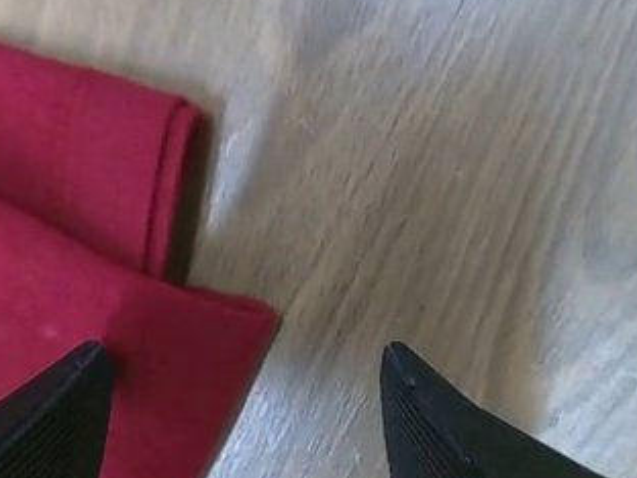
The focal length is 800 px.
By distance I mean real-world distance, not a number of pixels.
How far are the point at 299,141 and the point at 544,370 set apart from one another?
0.216ft

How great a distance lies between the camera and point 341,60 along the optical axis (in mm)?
152

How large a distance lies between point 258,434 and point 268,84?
75 millimetres

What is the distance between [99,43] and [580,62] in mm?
93

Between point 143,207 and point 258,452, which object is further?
point 258,452

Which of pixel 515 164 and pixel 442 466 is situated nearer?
pixel 442 466

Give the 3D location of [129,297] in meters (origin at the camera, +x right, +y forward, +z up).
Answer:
(-0.036, 0.150, -0.011)

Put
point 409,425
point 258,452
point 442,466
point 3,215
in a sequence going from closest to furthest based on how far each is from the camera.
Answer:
point 442,466
point 409,425
point 3,215
point 258,452

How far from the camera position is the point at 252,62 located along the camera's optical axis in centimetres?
15.6

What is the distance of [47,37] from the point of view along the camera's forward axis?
0.532ft

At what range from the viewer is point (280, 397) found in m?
0.170

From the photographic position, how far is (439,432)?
0.097m

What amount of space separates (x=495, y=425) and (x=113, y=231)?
86mm

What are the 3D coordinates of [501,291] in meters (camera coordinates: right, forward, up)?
(0.035, 0.157, -0.010)

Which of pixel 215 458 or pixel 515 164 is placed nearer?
pixel 515 164

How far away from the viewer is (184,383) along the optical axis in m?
0.159

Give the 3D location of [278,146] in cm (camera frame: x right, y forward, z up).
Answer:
(-0.8, 15.8, 1.8)

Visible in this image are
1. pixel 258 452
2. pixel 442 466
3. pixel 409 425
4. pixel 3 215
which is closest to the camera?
pixel 442 466

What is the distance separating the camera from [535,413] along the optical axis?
0.161m

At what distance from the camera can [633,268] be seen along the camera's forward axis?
0.496 ft

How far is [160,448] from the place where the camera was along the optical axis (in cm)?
16.3

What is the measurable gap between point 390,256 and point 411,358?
31 millimetres
